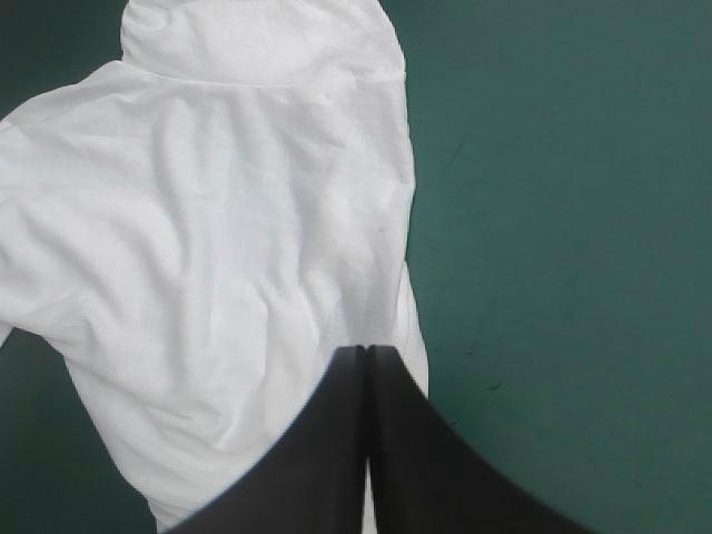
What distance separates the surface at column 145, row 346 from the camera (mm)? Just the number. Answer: 331
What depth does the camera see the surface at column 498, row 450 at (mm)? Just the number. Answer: 311
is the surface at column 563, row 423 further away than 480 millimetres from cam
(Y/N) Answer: N
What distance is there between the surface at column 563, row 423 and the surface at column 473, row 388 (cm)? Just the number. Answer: 5.2
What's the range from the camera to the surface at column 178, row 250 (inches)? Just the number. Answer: 13.9
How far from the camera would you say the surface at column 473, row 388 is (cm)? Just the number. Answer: 32.0
